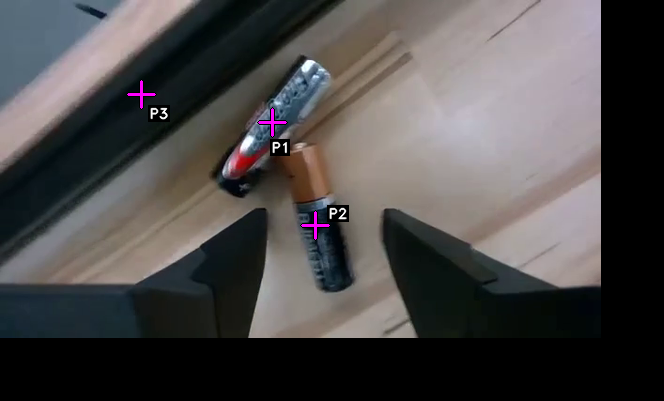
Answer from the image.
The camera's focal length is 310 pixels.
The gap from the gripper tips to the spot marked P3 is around 7.6 centimeters.
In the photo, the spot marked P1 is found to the left of the gripper.
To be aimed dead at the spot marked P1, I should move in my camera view up.
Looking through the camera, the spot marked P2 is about 9.3 centimeters away.
